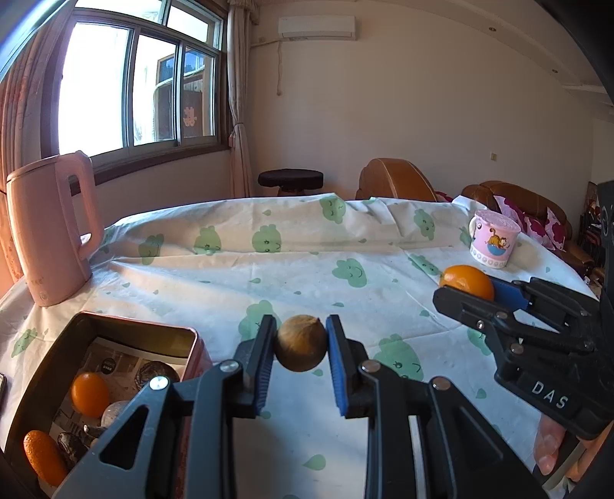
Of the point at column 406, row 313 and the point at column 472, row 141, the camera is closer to the point at column 406, row 313.
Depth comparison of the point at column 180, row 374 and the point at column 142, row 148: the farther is the point at column 142, row 148.
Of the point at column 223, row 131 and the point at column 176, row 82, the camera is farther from the point at column 223, row 131.
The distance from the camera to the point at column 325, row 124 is 2106 millimetres.
